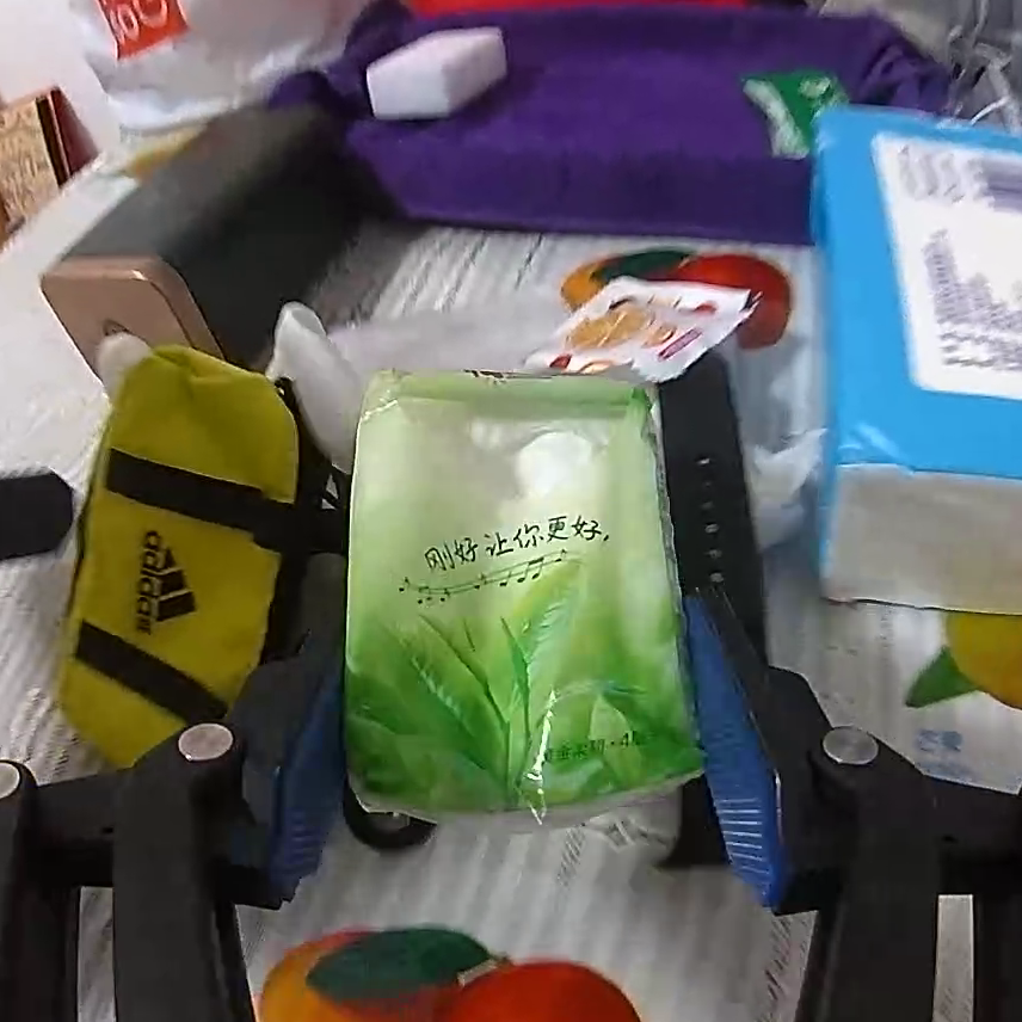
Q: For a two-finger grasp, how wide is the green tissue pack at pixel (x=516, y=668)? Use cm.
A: 4.8 cm
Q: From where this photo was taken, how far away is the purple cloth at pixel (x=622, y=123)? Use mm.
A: 352 mm
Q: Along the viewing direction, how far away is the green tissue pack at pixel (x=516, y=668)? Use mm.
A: 97 mm
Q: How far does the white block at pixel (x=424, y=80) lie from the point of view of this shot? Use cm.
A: 36.1 cm
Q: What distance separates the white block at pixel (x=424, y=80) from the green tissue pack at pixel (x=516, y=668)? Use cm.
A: 34.3 cm
